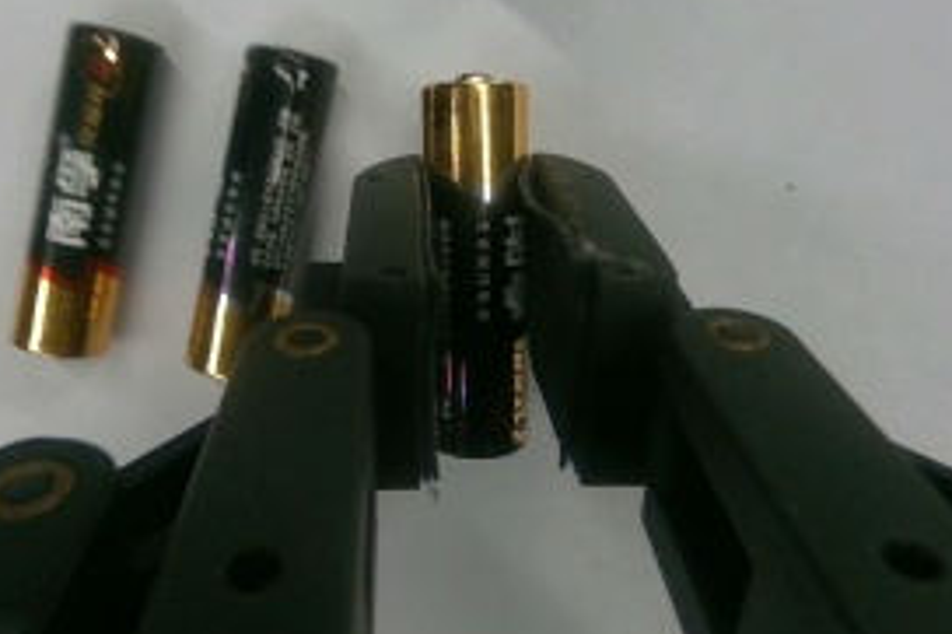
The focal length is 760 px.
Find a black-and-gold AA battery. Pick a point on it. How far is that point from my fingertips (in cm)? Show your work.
Where the fingertips would meet: pixel (478, 296), depth ≈ 11.2 cm
Black-and-gold AA battery: pixel (113, 61), depth ≈ 10.9 cm
Forward = object depth - fingertip depth = 10.9 - 11.2 = -0.3 cm
Right of the fingertips ≈ -5.3 cm
Down from the fingertips ≈ -3.4 cm
Distance = √(forward² + right² + down²) = √((-0.3)² + (-5.3)² + (-3.4)²) = 6.3 cm
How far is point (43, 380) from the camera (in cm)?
12.4
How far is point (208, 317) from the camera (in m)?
0.11
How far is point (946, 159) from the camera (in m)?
0.12
